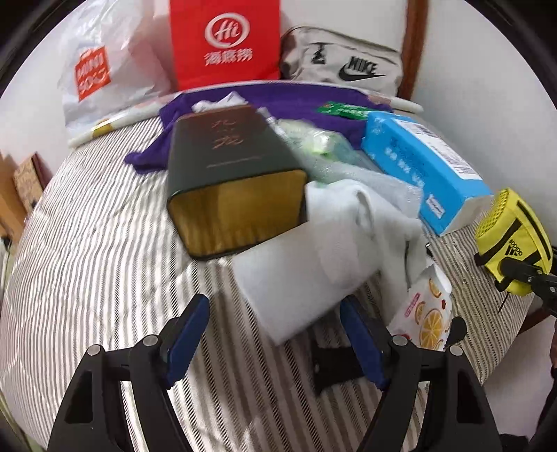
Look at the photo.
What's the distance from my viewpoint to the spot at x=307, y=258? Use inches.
4.0 in
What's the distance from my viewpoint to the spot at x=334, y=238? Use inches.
3.9 in
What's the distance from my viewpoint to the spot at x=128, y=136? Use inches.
10.8 in
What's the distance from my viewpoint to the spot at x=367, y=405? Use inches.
3.5 in
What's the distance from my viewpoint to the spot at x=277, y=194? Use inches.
4.6 in
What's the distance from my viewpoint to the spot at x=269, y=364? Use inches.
4.2 in
